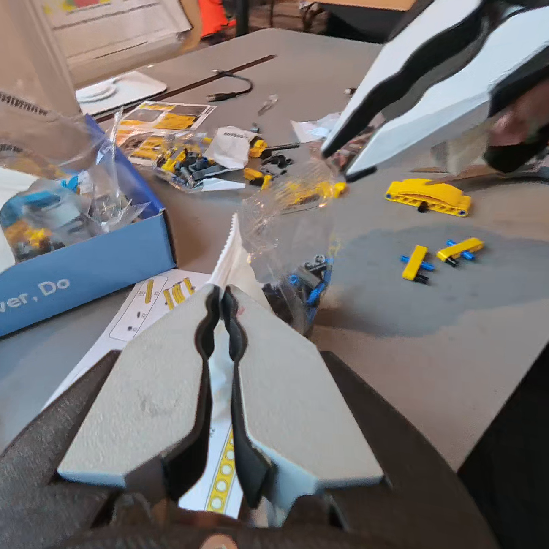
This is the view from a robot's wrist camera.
Query: The point at x=196, y=122 nearer to the lens than the grey table near x=432, y=374? True or false?
Result: false
Query: How far is the point at x=358, y=496 from where the picture was taken?
Result: 6.0 centimeters or so.
Query: Next: the point at x=227, y=179 or the point at x=188, y=447, which is closer to the camera?
Result: The closer one is the point at x=188, y=447.
Query: Please estimate how far the point at x=196, y=122 lies from the grey table near x=432, y=374.
Result: Close to 45.3 centimeters.
